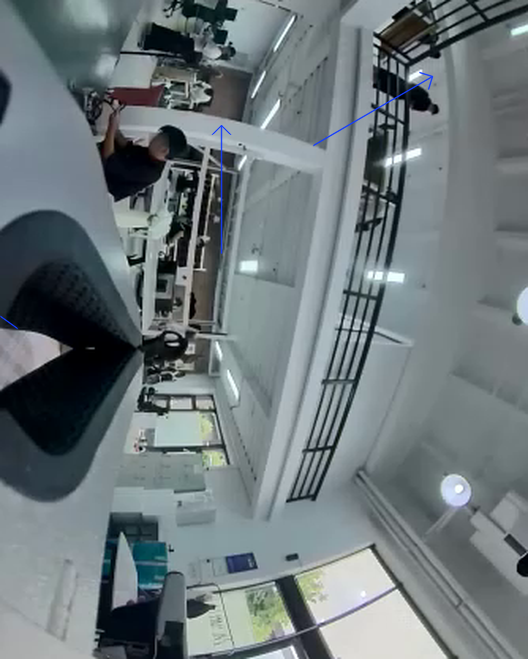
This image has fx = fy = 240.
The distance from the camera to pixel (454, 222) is 3.3 metres.
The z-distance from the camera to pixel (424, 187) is 4.8 metres.
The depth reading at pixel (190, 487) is 3.4 metres.
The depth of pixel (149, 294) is 2.5 metres.
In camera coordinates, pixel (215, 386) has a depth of 6.2 metres.
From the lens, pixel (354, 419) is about 3.9 metres away.
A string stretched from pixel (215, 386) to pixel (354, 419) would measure 3.7 metres.
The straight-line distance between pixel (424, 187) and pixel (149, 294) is 6.5 metres.
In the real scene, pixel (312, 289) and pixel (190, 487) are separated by 3.6 metres, point to point.
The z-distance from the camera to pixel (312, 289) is 2.6 metres.
